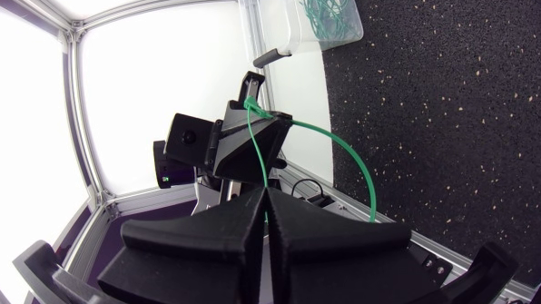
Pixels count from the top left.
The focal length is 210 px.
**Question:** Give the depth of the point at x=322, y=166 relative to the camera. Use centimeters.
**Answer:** 58.6 cm.

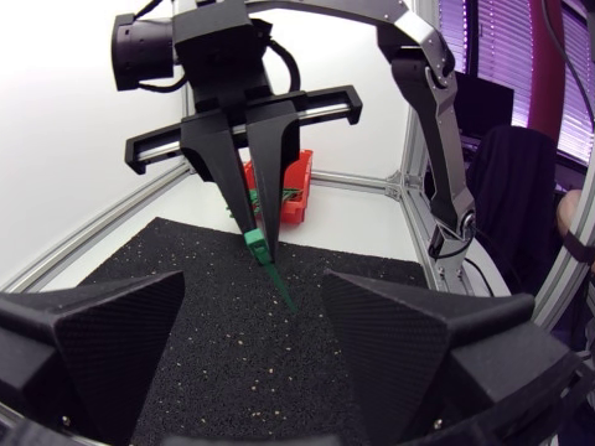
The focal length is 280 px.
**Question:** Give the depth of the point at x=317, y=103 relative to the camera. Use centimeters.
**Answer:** 17.4 cm.

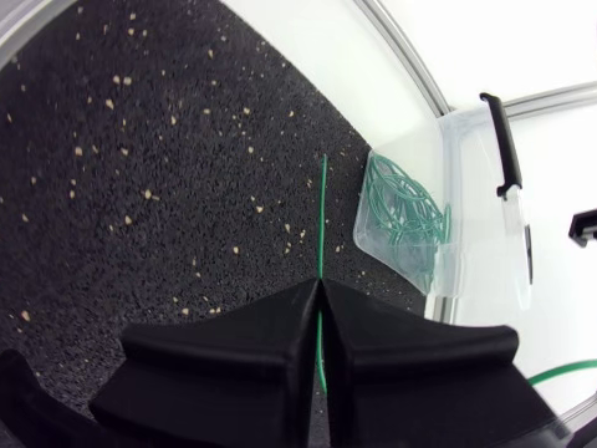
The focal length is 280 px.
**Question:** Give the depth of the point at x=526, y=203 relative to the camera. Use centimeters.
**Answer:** 46.1 cm.

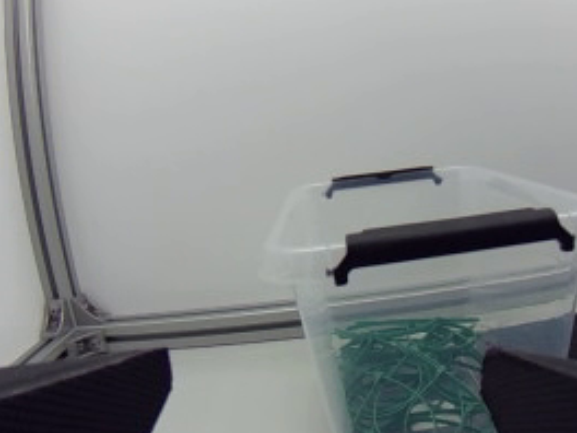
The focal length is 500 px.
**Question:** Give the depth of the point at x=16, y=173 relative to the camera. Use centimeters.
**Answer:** 59.3 cm.

